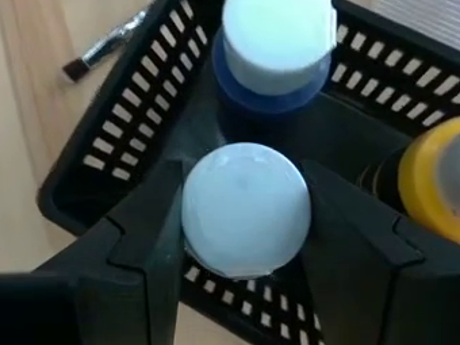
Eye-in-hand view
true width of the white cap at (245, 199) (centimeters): 2.6
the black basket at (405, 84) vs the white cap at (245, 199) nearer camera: white cap
